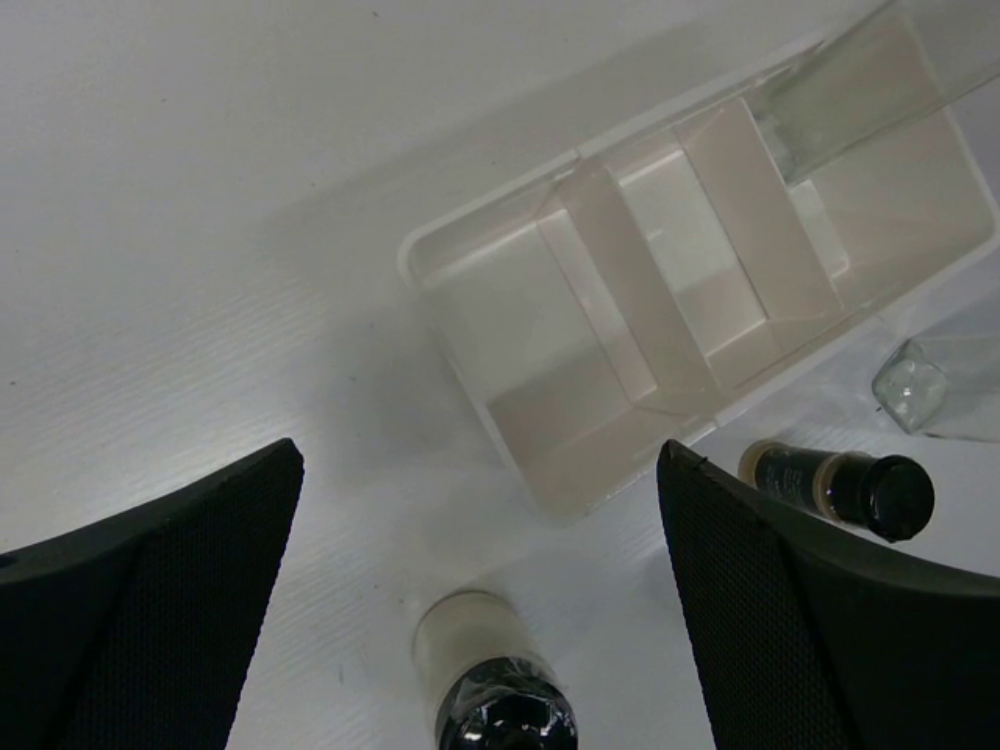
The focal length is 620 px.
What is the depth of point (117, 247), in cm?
31.3
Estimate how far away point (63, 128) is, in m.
0.309
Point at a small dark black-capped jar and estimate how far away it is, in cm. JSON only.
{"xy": [883, 496], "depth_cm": 28.8}
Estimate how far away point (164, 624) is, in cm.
9.0
